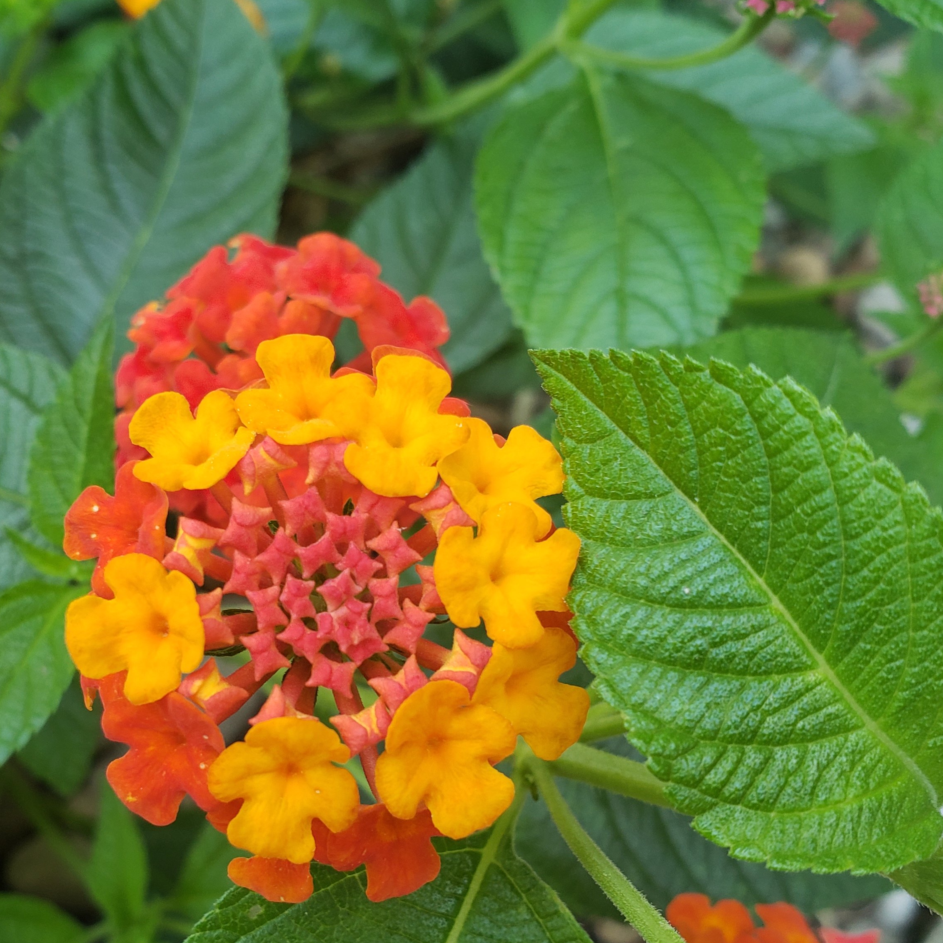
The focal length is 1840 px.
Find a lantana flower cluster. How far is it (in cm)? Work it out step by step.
Position in the image: (318, 576)
Edge pixels: (252, 243), (383, 898)
Size in the image = √((383 - 252)² + (898 - 243)²) = 668 px
True size ≈ 4.9 cm
Depth = focal length · true size / size in the image = 1840 · 4.9 / 668 = 13.5 cm
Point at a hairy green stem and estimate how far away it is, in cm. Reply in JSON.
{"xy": [632, 901], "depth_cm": 13.9}
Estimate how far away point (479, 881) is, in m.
0.147
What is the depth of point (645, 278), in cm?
18.1
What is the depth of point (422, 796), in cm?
12.9
